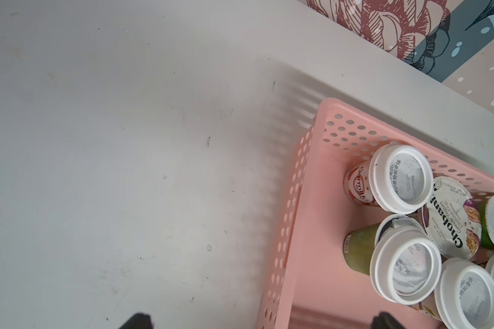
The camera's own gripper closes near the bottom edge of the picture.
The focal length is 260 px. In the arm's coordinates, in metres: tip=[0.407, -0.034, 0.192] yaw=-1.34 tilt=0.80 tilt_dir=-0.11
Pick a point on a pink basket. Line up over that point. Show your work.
Pink basket: pixel (321, 302)
Spot straight below the gripper: (204, 279)
Gap right in the picture ≈ 0.132 m
Gap up in the picture ≈ -0.026 m
Picture right, in the arm's axes = (cos(yaw), sin(yaw)) = (cos(-1.34), sin(-1.34)) = (0.229, -0.973)
Picture up, in the arm's axes = (-sin(yaw), cos(yaw)) = (0.973, 0.229)
Move = gap right × picture right + gap up × picture up = 0.132 × (0.229, -0.973) + (-0.026) × (0.973, 0.229) = (0.005, -0.134) m
New position = tip + move = (0.407, -0.034) + (0.005, -0.134) = (0.412, -0.168) m
Length of the move = √(0.005² + (-0.134)²) = 0.134 m
Lined up already (within 0.02 m)? 0.134 ≥ 0.02, so no
